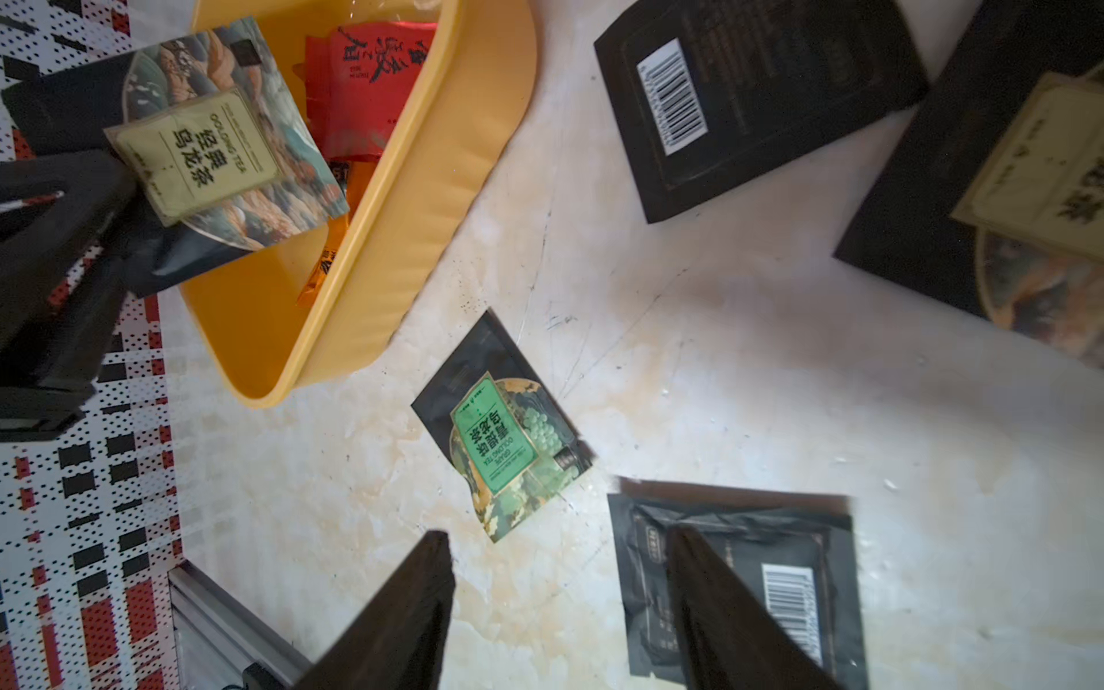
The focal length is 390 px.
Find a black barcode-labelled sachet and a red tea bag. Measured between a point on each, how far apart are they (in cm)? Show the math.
Black barcode-labelled sachet: pixel (664, 73), depth ≈ 15.1 cm
Red tea bag: pixel (365, 61), depth ≈ 18.6 cm
Difference in the image plane ≈ 13.7 cm
Depth difference = 18.6 − 15.1 = 3.5 cm
Total distance = √(difference in the image plane² + depth difference²) = √(13.7² + 3.5²) = 14.1 cm
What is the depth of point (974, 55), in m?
0.11
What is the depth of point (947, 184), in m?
0.12
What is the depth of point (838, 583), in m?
0.14
